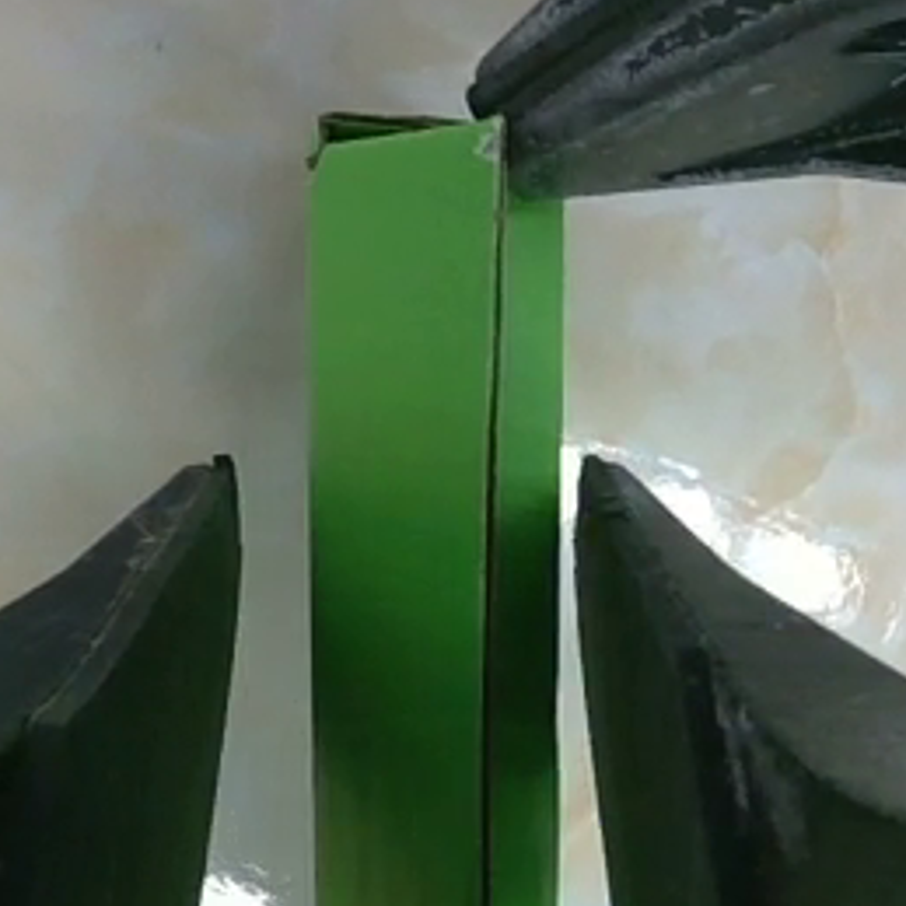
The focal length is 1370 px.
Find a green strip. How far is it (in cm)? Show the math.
Location: (432, 271)
Opposite edges: (313, 640), (554, 640)
Span in the image = 554 - 313 = 241 px
True span ≈ 2.4 cm
Depth = focal length × true span / span in the image = 1370 × 2.4 / 241 = 13.6 cm
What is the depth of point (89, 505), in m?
0.21
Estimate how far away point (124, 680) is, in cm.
9.6
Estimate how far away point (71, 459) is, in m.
0.21
